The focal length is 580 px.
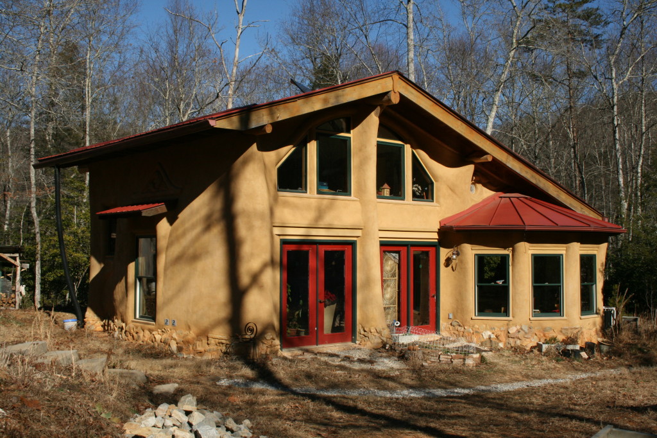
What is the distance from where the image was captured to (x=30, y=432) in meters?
5.02

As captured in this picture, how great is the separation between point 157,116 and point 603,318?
76.7ft

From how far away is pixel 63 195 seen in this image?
2072 centimetres

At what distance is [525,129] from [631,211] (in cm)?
960

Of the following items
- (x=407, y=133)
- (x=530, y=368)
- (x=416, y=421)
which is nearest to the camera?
(x=416, y=421)

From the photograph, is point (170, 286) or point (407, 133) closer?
point (170, 286)

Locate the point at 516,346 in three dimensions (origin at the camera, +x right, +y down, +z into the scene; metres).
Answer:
(4.20, 2.84, 12.85)

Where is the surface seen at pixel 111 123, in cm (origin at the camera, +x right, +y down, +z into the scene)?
(-1005, -442, 2677)

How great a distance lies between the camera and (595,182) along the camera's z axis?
33.2 m

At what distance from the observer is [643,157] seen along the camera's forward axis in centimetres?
2727

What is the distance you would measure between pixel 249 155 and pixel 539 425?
20.9 ft

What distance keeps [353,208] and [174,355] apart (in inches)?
180

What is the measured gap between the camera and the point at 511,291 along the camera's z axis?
13.1 m

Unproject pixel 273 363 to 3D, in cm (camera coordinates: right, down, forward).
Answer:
(-96, 252, 1005)

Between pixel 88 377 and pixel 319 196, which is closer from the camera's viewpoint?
pixel 88 377

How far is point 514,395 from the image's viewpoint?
9.01 metres

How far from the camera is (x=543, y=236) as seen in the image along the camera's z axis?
13.2 metres

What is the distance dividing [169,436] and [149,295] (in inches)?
263

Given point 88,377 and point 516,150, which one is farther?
point 516,150

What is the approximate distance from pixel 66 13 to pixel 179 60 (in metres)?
9.36

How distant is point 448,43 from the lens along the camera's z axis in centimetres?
2478

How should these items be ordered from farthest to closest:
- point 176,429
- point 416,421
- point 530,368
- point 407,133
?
point 407,133 → point 530,368 → point 416,421 → point 176,429

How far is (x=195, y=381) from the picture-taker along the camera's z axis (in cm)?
877
